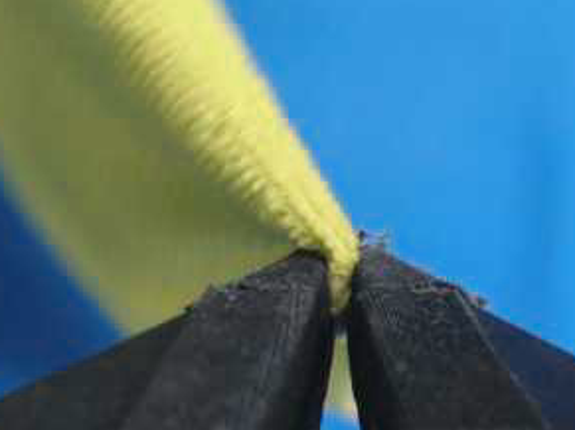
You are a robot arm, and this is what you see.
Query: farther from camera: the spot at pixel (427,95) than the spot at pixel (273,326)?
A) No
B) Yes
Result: B) Yes
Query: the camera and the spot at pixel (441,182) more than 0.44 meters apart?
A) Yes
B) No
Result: B) No
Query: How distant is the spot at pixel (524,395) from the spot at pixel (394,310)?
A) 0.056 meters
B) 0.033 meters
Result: B) 0.033 meters
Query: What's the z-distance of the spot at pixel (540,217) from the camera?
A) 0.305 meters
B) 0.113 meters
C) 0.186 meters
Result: A) 0.305 meters
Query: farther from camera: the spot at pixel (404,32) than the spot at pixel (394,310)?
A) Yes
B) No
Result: A) Yes
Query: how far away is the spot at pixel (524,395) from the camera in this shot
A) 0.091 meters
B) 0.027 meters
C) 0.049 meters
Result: A) 0.091 meters
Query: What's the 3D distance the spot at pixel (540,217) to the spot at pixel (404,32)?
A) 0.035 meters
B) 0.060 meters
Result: B) 0.060 meters
